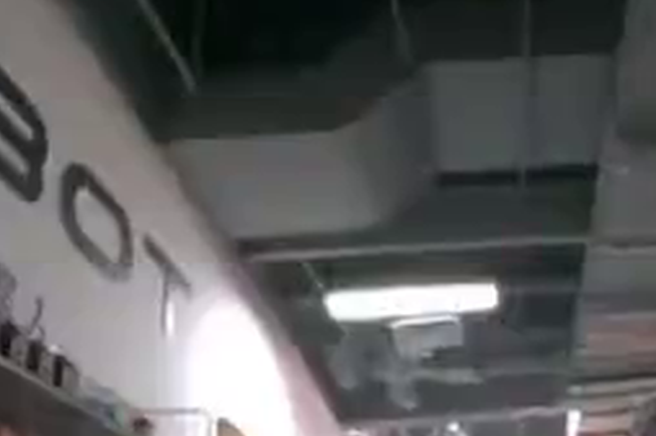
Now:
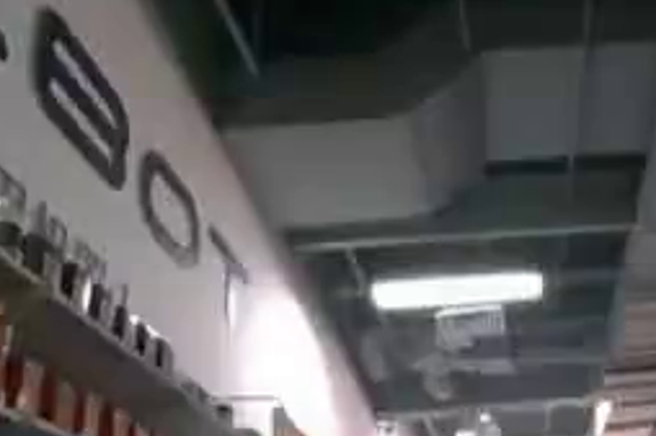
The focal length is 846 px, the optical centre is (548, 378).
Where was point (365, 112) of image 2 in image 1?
[303, 124]
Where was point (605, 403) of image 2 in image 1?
[575, 413]
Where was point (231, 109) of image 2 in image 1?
[171, 121]
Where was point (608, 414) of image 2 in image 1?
[579, 423]
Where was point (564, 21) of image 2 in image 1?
[503, 33]
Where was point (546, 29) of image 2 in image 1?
[485, 41]
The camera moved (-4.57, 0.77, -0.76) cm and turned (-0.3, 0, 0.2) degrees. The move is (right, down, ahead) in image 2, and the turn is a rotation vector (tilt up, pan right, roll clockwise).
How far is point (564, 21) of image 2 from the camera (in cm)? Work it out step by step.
Match in image 1: (503, 33)
Lens distortion: small
With the camera's turn undone = (503, 33) rotated by (0.3, 0, -0.2) degrees = (502, 28)
Shift in x = 502 - 564 = -62 px
Pixels from centre = 502 - 548 = -46 px
Depth = (focal length * move right - pixels from centre * move ahead) / shift = (846 * (-4.57) - (-46) * (-0.76)) / (-62) = (-3866.22 - 34.96) / (-62) = -3901.18 / (-62) = 62.9 cm
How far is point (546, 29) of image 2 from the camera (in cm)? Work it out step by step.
Match in image 1: (485, 41)
Lens distortion: small
With the camera's turn undone = (485, 41) rotated by (0.3, 0, -0.2) degrees = (484, 36)
Shift in x = 484 - 546 = -62 px
Pixels from centre = 484 - 548 = -64 px
Depth = (focal length * move right - pixels from centre * move ahead) / shift = (846 * (-4.57) - (-64) * (-0.76)) / (-62) = (-3866.22 - 48.64) / (-62) = -3914.86 / (-62) = 63.1 cm
